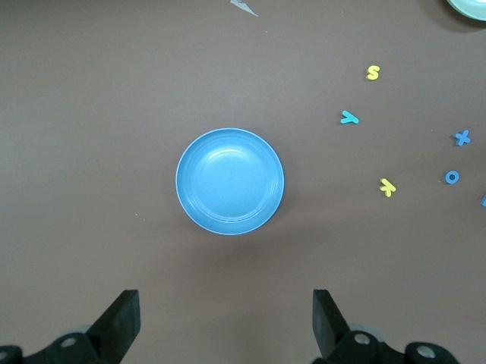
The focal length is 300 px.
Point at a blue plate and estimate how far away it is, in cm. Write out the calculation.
Position in the image: (230, 172)
Opposite edges: (175, 181), (283, 181)
Size in pixels = 283 - 175 = 108 px
Actual size ≈ 19.6 cm
Depth = focal length * actual size / size in pixels = 300 * 19.6 / 108 = 54.4 cm
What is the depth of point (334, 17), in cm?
51.7
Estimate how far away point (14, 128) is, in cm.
55.0
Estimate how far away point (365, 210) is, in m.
0.566
